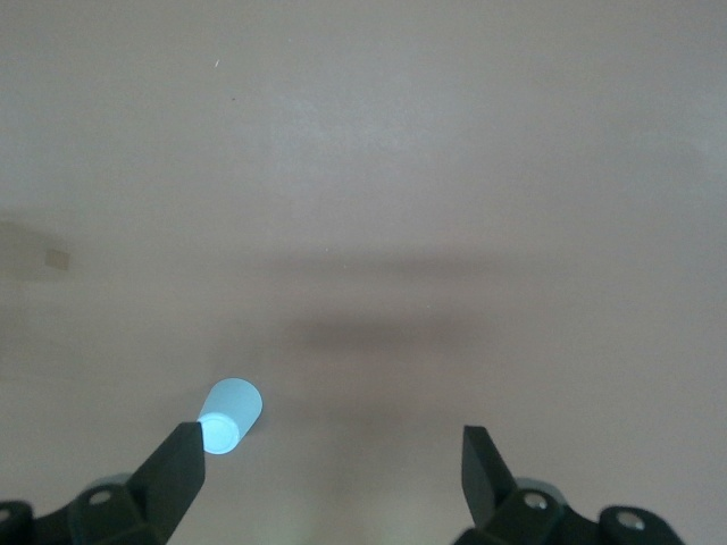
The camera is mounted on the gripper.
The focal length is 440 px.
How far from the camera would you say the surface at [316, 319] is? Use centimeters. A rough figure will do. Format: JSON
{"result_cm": 59}

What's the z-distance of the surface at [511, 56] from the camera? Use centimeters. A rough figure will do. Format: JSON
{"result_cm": 53}

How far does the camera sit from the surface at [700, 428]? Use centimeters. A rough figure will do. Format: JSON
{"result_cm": 63}

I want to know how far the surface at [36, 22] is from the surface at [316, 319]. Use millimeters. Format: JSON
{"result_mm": 485}

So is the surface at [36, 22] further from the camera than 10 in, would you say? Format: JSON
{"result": true}

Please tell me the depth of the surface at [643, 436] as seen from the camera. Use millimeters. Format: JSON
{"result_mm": 634}

